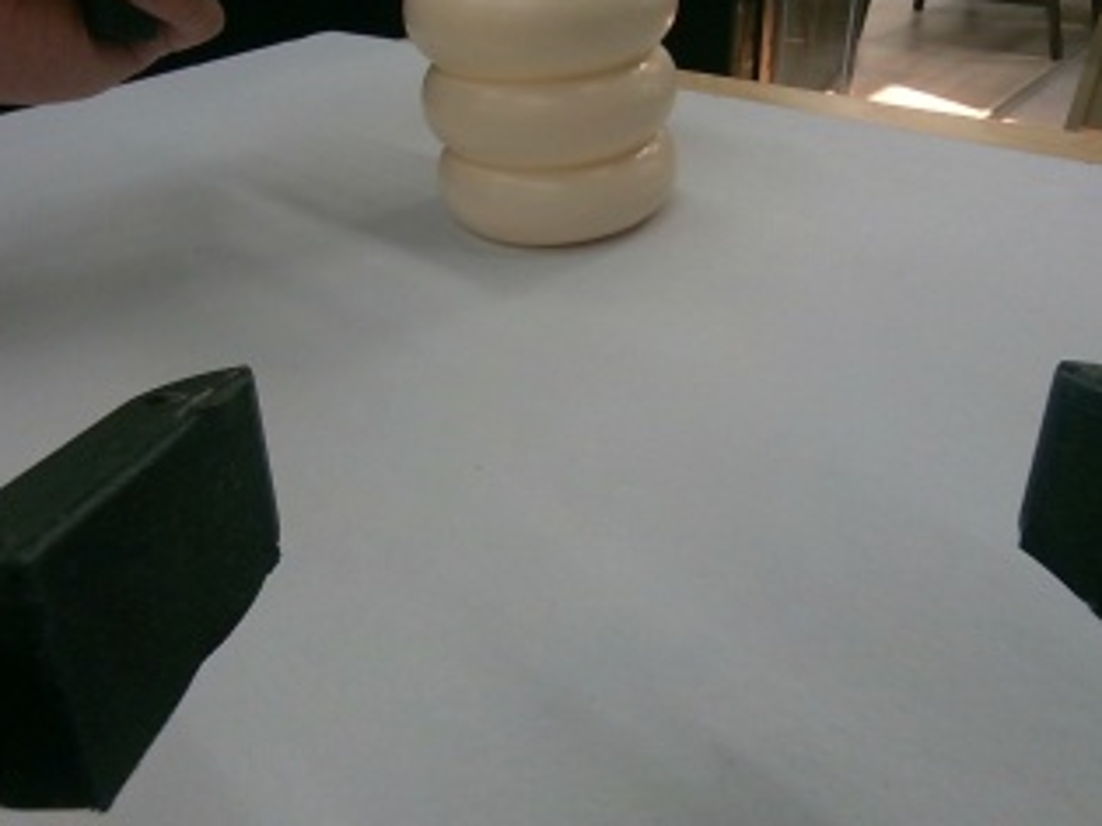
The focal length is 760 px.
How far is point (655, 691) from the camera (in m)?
0.153
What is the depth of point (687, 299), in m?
0.272
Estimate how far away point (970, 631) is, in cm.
15.8
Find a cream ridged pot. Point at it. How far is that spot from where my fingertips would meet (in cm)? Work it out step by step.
Where the fingertips would meet: at (653, 449), depth ≈ 11.2 cm
Cream ridged pot: at (551, 78), depth ≈ 27.0 cm
Ahead = object depth - fingertip depth = 27.0 - 11.2 = 15.8 cm
Right of the fingertips ≈ -2.4 cm
Down from the fingertips ≈ -12.3 cm
Straight-line distance = sqrt(ahead^2 + right^2 + down^2) = sqrt(15.8^2 + (-2.4)^2 + (-12.3)^2) = 20.2 cm
